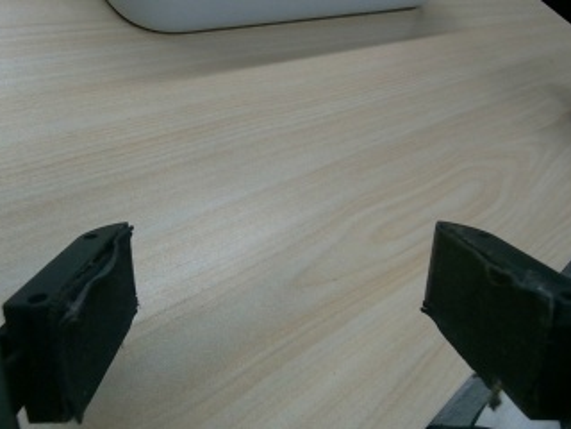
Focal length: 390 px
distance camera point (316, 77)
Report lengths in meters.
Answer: 0.238
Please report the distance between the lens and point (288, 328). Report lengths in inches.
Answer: 5.6
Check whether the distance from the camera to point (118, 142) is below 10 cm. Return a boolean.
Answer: False
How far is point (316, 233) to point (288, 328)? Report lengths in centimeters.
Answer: 4.6
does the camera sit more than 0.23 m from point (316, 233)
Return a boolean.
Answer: False
